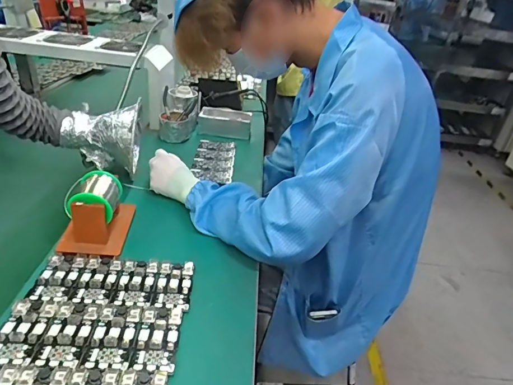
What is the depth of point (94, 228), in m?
0.59
